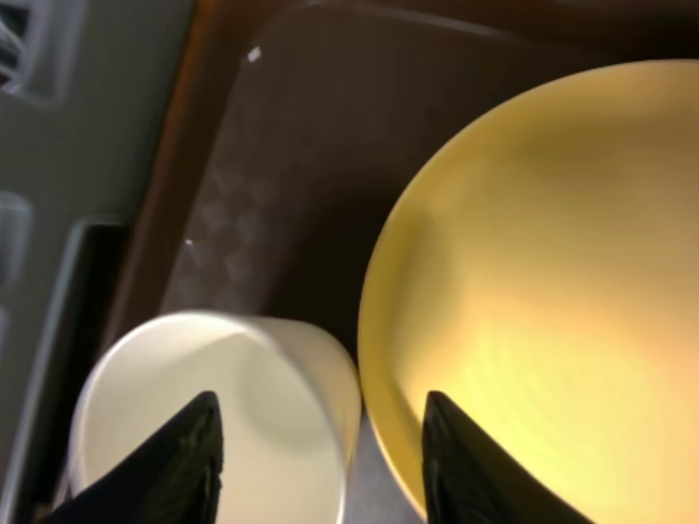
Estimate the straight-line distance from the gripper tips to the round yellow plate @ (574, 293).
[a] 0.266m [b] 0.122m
b
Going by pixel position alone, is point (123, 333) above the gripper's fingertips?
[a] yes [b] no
a
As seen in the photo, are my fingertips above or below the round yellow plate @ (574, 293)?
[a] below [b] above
a
